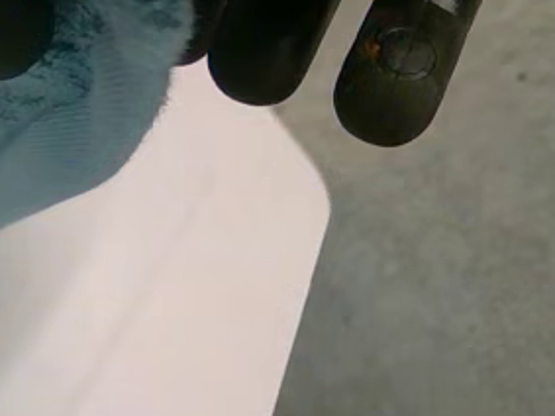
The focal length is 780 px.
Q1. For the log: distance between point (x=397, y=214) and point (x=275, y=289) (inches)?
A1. 9.2 inches

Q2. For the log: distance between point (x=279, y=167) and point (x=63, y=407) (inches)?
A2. 15.0 inches

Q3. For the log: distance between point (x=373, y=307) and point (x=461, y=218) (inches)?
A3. 5.7 inches

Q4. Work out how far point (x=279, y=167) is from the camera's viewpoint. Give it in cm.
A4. 72.7 centimetres

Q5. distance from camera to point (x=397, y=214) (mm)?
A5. 812 millimetres

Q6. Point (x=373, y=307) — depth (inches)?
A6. 34.4 inches

